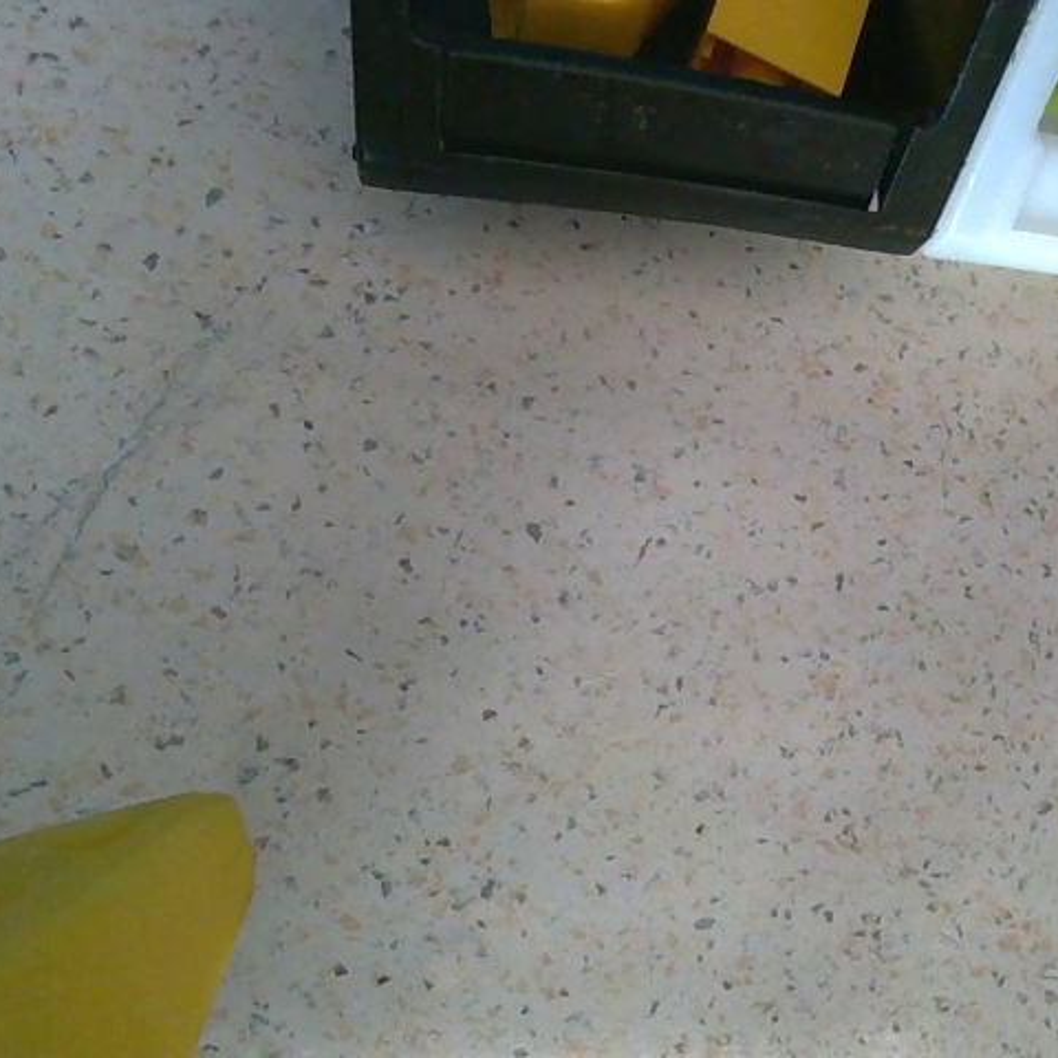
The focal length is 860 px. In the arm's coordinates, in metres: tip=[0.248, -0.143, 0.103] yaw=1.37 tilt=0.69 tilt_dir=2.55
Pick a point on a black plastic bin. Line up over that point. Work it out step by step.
Black plastic bin: pixel (633, 146)
Spot straight below the gripper: (539, 756)
Gap right in the picture ~ 0.009 m
Gap up in the picture ~ 0.116 m
Picture right, in the arm's axes = (cos(yaw), sin(yaw)) = (cos(1.37), sin(1.37)) = (0.199, 0.980)
Picture up, in the arm's axes = (-sin(yaw), cos(yaw)) = (-0.980, 0.199)
Move = gap right * picture right + gap up * picture up = 0.009 * (0.199, 0.980) + 0.116 * (-0.980, 0.199) = (-0.112, 0.032) m
New position = tip + move = (0.248, -0.143) + (-0.112, 0.032) = (0.136, -0.111) m
Length of the move = sqrt((-0.112)**2 + 0.032**2) = 0.116 m
Lined up before moving (within 0.02 m)? 0.116 >= 0.02, so no
